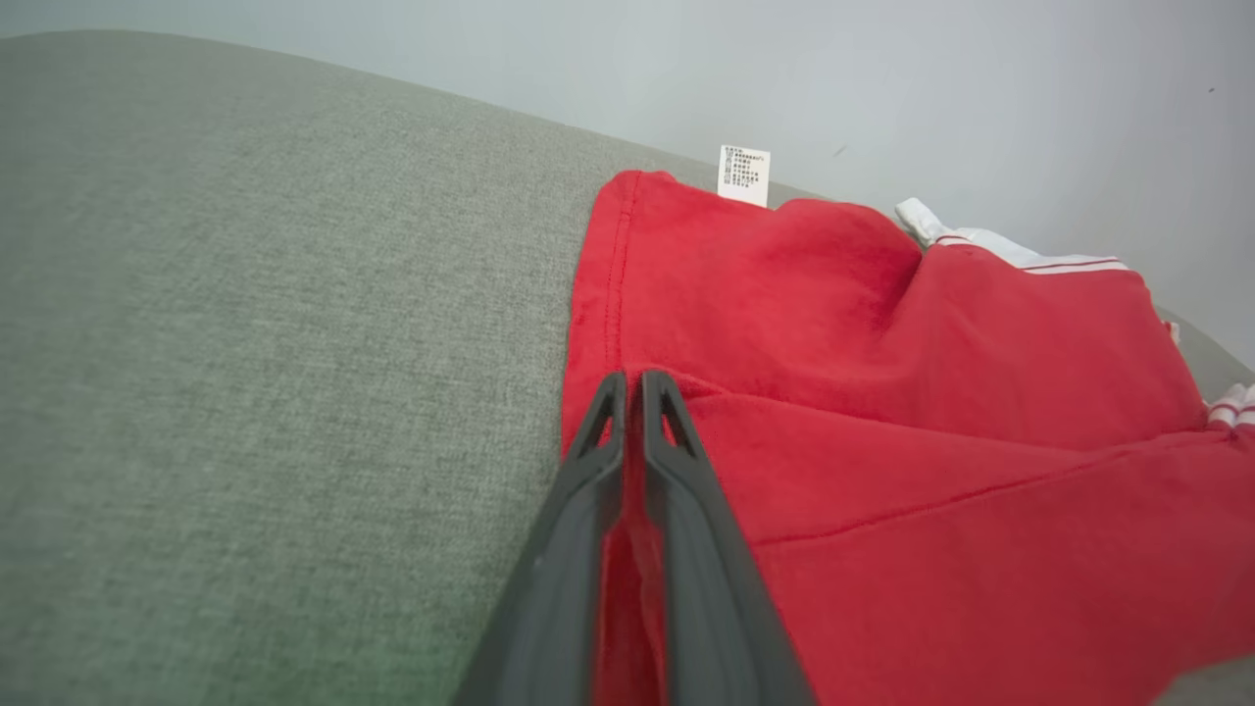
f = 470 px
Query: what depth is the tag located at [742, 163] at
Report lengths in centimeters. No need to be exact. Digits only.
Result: 22
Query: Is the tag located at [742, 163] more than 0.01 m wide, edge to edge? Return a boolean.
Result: True
